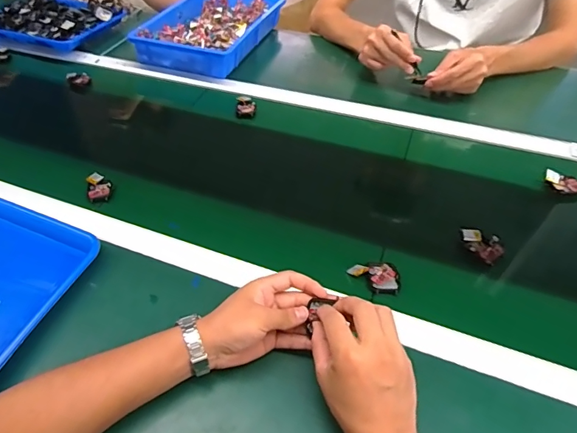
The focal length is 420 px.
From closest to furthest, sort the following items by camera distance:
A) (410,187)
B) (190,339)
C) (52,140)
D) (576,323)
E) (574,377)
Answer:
1. (190,339)
2. (574,377)
3. (576,323)
4. (410,187)
5. (52,140)

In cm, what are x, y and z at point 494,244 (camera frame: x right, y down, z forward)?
(25.7, 3.7, 58.8)

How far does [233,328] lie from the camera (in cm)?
40.0

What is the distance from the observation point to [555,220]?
0.843 meters

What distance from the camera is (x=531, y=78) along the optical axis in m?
0.927

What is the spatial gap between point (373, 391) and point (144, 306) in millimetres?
279

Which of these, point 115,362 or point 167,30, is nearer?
point 115,362

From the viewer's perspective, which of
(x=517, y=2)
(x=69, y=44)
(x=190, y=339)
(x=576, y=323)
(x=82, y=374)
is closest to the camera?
(x=82, y=374)

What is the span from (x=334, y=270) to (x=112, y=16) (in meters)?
0.831

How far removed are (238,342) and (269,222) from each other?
24.7 centimetres

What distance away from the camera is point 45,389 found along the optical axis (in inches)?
13.18

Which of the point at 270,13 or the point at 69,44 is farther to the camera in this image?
the point at 270,13

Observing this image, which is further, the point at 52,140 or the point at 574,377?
the point at 52,140

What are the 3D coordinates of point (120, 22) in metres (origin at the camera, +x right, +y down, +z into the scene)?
(-0.427, -0.491, 1.004)

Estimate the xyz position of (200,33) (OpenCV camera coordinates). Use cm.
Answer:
(-20.4, -41.6, 93.3)

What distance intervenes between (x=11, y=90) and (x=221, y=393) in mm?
1574

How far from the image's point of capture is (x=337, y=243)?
635mm

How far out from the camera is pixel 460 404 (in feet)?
1.467

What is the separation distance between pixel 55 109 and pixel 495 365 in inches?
75.59

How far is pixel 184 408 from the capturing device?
1.326 feet

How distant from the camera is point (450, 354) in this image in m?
0.493

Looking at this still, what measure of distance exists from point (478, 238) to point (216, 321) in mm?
374

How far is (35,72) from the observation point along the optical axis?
0.974 m
